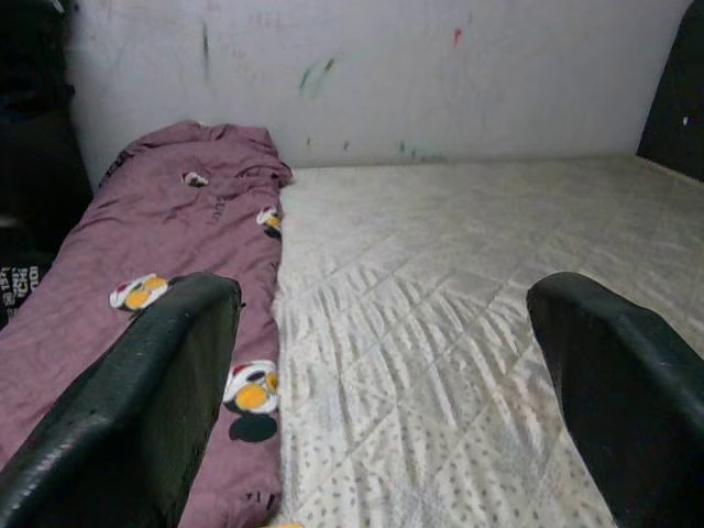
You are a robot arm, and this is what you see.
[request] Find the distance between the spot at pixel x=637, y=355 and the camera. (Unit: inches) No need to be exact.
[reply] Around 3 in
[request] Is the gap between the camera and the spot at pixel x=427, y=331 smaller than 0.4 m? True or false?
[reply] False
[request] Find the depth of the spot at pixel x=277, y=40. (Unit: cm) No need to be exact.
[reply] Around 125 cm
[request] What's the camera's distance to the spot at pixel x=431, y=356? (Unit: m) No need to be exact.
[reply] Around 0.67 m
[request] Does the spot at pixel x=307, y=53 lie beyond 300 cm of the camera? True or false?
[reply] False
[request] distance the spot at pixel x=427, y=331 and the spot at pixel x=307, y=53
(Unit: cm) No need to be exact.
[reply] Around 93 cm
